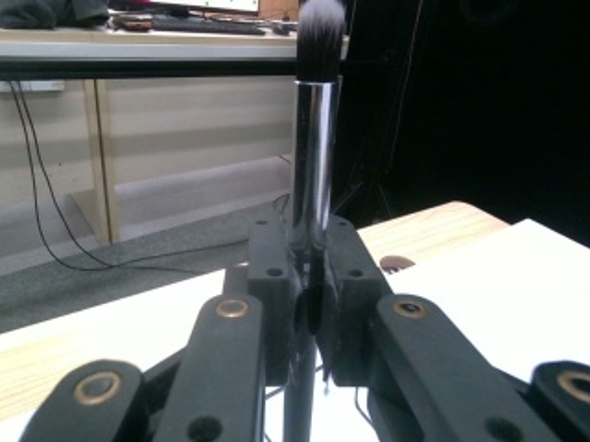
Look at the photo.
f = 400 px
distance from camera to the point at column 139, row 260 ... 1.47 metres.
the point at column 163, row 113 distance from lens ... 1.38 metres.
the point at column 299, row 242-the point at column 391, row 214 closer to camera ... The point at column 299, row 242.
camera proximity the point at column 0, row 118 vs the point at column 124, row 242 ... The point at column 0, row 118.
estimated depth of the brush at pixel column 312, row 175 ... 0.09 metres.
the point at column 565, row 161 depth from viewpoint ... 1.13 metres.
